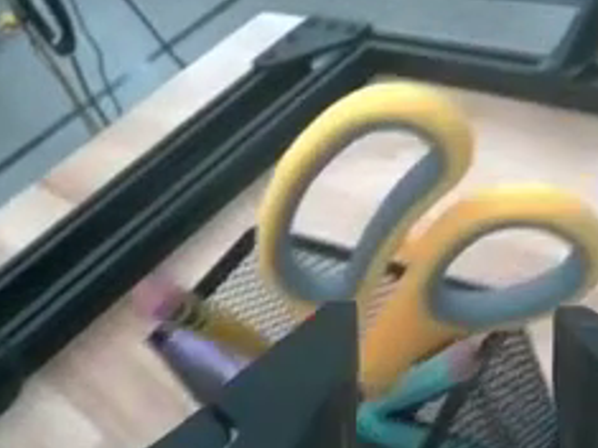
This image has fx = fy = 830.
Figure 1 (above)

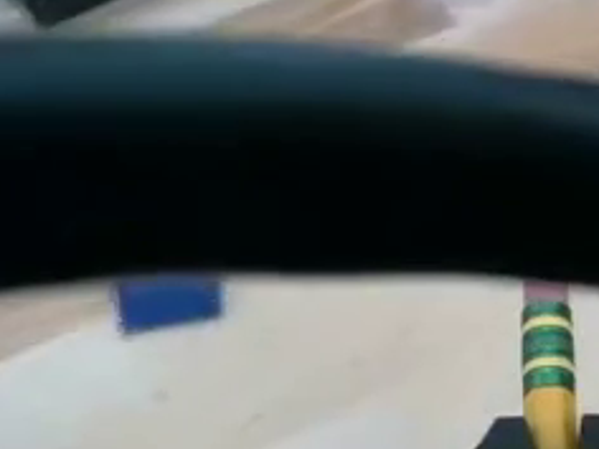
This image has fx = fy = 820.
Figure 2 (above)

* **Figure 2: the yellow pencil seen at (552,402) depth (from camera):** 3.9 in
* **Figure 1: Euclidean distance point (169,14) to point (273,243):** 130.8 in
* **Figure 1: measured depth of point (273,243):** 7.3 in
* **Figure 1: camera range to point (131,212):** 19.7 in
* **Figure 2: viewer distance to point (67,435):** 6.2 in
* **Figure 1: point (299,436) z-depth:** 2.7 in
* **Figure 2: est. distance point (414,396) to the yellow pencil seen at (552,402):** 2.1 in
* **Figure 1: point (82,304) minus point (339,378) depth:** 14.1 in
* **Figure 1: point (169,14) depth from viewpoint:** 132.2 in
